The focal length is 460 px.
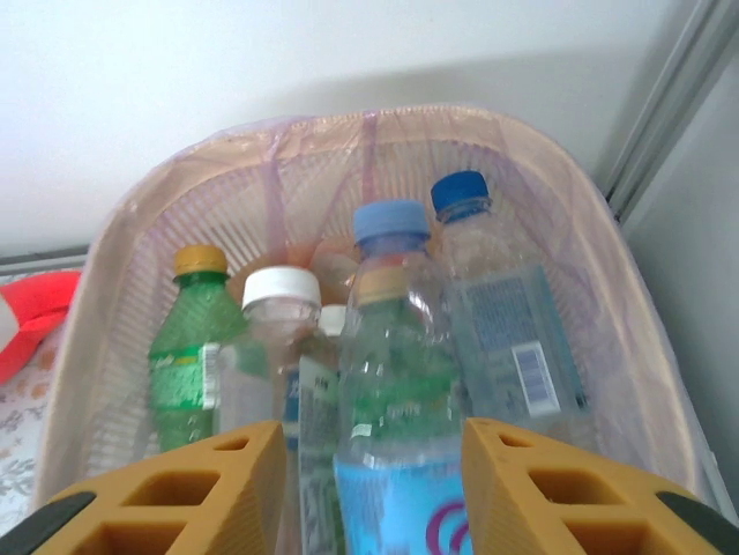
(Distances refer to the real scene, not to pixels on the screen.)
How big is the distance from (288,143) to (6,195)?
1.660ft

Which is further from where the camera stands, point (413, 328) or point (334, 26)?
point (334, 26)

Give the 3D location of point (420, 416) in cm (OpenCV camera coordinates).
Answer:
(2.2, 6.1, 19.8)

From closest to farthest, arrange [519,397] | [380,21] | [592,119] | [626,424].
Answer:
[626,424], [519,397], [380,21], [592,119]

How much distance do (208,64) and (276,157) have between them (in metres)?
0.224

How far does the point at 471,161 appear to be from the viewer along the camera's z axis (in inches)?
10.16

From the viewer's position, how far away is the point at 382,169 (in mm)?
283

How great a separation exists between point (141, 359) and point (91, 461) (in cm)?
5.8

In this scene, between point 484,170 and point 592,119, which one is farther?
point 592,119

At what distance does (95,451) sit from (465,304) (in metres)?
0.198

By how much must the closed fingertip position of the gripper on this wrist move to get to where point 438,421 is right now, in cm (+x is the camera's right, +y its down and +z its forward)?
(2.9, 2.9, 10.6)

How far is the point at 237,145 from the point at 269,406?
0.474ft

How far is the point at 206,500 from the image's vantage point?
0.204 ft

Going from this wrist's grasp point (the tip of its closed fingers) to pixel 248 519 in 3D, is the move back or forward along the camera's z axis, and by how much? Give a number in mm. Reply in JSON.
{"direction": "back", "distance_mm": 24}

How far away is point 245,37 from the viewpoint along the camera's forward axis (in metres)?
0.404

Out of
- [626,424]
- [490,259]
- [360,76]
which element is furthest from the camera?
[360,76]

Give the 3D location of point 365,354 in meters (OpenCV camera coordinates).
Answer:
(-0.003, 0.037, 0.219)

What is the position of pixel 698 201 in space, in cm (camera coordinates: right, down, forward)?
(35.7, -8.2, 49.2)

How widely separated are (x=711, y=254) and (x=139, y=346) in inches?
22.07

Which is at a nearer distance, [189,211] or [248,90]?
[189,211]

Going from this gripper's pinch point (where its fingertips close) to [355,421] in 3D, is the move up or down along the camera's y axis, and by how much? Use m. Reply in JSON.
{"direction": "down", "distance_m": 0.030}

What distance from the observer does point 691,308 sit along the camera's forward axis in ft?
1.754

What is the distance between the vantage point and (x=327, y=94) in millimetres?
469

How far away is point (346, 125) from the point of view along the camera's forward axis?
0.258 m

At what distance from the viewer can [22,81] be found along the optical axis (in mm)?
425

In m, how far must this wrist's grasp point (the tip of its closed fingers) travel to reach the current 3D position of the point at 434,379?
0.121

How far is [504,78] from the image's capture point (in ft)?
1.502
